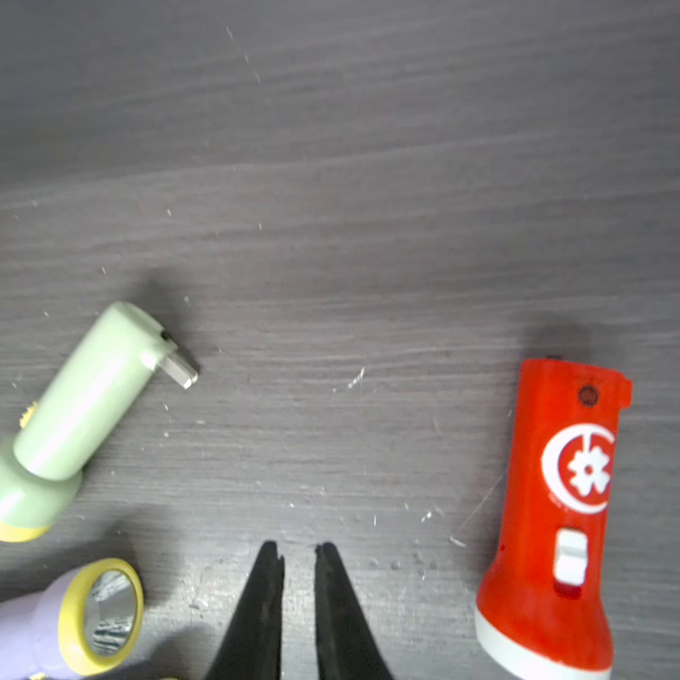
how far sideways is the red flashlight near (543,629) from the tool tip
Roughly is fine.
9 centimetres to the right.
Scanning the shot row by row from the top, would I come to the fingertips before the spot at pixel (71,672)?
Yes.
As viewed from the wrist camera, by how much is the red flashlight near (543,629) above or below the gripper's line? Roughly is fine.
6 centimetres down.
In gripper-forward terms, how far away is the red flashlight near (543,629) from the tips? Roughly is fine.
2 centimetres.
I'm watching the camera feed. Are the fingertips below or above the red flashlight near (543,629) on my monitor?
Above.
